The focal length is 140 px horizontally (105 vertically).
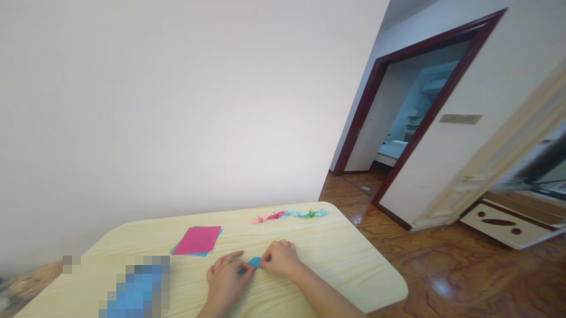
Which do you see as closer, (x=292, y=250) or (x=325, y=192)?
(x=292, y=250)

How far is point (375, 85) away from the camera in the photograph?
5.999 ft

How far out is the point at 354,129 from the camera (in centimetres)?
207.5

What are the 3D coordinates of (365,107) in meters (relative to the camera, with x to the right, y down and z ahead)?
(1.087, -0.973, 1.928)

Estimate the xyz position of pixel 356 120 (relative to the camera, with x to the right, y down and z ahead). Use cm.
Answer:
(101.5, -77.3, 201.8)

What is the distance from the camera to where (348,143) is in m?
2.202

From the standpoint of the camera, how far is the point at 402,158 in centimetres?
141.8

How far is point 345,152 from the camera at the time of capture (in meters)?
2.275

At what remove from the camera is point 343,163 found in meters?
2.349

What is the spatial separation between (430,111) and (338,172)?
1516 mm

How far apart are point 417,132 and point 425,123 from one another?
11.9 cm

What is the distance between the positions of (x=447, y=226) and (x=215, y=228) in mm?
2038

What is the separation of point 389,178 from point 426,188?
0.300 meters

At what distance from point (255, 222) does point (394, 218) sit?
5.218ft

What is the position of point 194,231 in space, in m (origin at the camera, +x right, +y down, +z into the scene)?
(-0.295, 0.304, 0.456)

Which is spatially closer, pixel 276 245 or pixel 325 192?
pixel 276 245

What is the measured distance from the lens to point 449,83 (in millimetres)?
1099

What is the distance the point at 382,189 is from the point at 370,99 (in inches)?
62.41

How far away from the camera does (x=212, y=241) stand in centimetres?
42.3

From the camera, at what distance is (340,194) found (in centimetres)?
179.0
